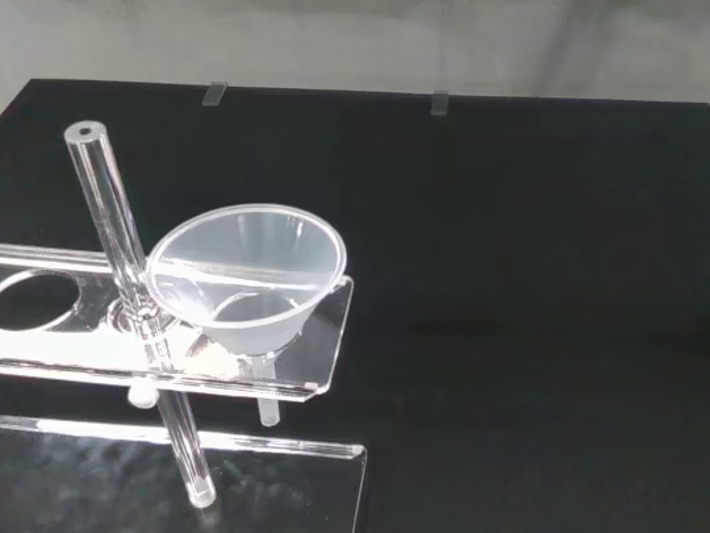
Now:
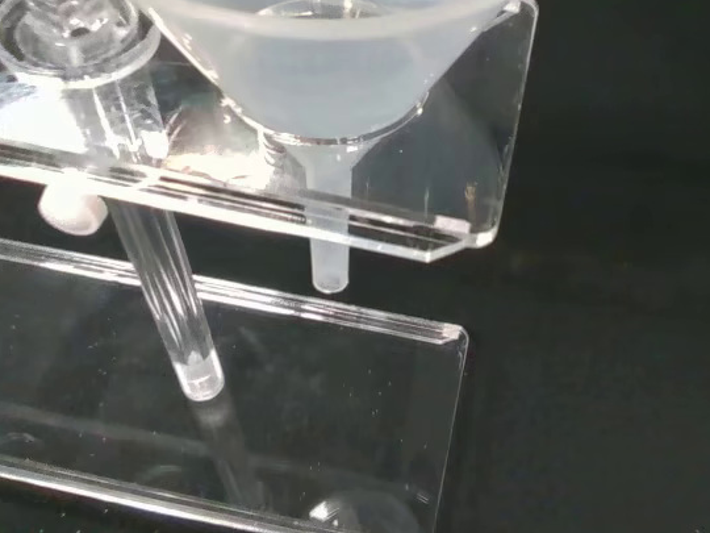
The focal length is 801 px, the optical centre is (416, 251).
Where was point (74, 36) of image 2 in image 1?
[144, 319]
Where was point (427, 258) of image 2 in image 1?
[302, 400]
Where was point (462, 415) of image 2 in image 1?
[364, 501]
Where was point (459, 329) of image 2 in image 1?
[362, 448]
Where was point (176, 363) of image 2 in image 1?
[187, 483]
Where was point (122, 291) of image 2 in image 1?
[147, 445]
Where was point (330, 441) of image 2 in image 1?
[283, 525]
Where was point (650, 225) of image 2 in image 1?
[484, 369]
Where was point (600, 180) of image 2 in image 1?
[453, 343]
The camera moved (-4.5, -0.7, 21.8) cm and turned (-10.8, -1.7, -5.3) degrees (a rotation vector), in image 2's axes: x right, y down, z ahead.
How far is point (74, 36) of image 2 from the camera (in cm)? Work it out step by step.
Same point in image 1: (144, 319)
Lens distortion: small
With the camera's turn undone = (144, 319) rotated by (10.8, 1.7, 5.3) degrees = (171, 144)
Parallax in y = 144 - 36 = 108 px
Pixels from centre = 144 - 251 = -107 px
Depth = (focal length * move down - pixels from centre * move ahead) / parallax = (801 * (-0.7) - (-107) * 21.8) / 108 = (-560.7 - (-2332.6)) / 108 = 1771.9 / 108 = 16.4 cm
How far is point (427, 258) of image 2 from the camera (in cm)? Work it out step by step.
Same point in image 1: (302, 400)
Lens distortion: small
With the camera's turn undone = (302, 400) rotated by (10.8, 1.7, 5.3) degrees = (322, 237)
Parallax in x = 322 - 427 = -105 px
Pixels from centre = 322 - 416 = -94 px
Depth = (focal length * move right - pixels from centre * move ahead) / parallax = (801 * (-4.5) - (-94) * 21.8) / (-105) = (-3604.5 - (-2049.2)) / (-105) = -1555.3 / (-105) = 14.8 cm
